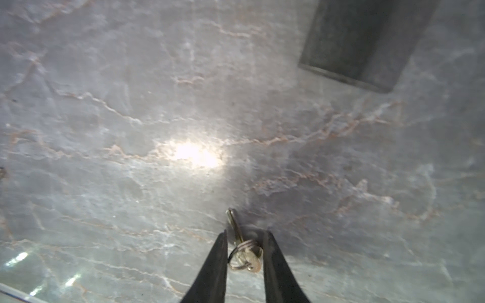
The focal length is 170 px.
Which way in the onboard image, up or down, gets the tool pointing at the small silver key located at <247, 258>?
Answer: Down
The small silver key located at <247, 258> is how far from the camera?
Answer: 10 cm
